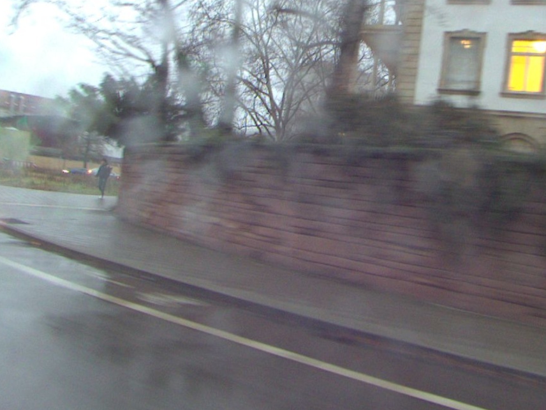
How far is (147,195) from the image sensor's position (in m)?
18.5

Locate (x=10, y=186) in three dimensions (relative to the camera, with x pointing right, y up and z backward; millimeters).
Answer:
(-12935, 862, -31454)

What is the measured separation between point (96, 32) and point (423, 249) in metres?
15.9

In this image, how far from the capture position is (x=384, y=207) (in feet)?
36.4

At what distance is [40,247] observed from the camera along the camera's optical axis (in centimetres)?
1307

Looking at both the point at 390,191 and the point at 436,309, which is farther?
the point at 390,191

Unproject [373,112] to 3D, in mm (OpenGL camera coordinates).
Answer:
(1996, 1755, -12392)

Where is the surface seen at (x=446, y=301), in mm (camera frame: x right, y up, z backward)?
(2844, -1513, -10256)

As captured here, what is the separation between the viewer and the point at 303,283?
11.2m

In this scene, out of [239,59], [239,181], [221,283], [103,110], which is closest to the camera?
[221,283]

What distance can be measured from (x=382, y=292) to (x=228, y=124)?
7670 mm

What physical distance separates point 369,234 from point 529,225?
2.83 meters

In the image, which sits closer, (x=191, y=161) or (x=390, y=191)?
(x=390, y=191)

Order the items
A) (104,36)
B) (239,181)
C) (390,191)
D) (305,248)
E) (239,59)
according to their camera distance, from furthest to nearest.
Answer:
(104,36) → (239,59) → (239,181) → (305,248) → (390,191)

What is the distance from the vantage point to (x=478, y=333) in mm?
8433

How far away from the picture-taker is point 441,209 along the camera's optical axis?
10.1 meters

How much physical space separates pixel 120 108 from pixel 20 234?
29.7 feet

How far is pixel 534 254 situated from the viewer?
9452 millimetres

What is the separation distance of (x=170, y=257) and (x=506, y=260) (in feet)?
20.7

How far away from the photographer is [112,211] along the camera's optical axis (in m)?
23.6

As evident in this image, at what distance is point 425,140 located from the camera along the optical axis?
11220 mm

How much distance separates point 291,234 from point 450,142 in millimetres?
3566
